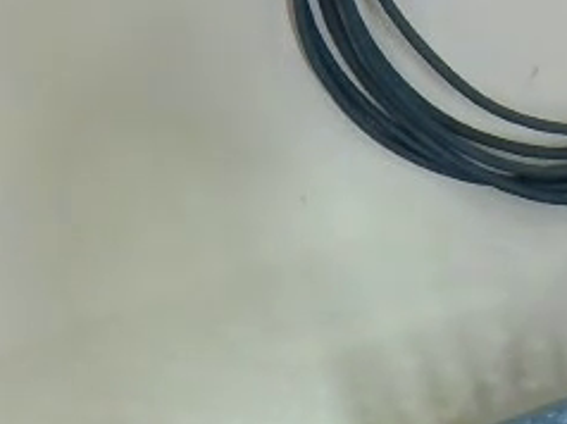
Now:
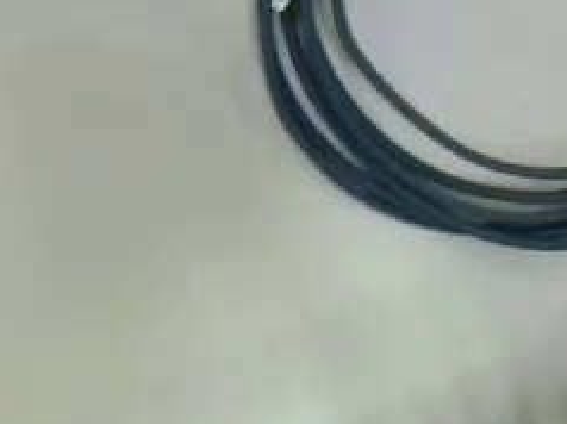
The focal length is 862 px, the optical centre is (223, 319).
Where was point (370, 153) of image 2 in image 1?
[392, 97]
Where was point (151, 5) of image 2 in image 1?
out of view
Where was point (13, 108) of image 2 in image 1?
[48, 17]
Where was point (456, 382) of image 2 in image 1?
[453, 325]
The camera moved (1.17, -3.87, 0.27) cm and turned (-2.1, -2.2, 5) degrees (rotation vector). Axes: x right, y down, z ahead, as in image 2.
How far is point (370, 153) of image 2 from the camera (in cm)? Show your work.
Match in image 1: (392, 97)
Lens distortion: too large to triangulate
Estimated depth ≈ 27.5 cm
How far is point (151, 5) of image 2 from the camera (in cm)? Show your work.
Match in image 1: out of view, so can't triangulate
Estimated depth ≈ 27.4 cm
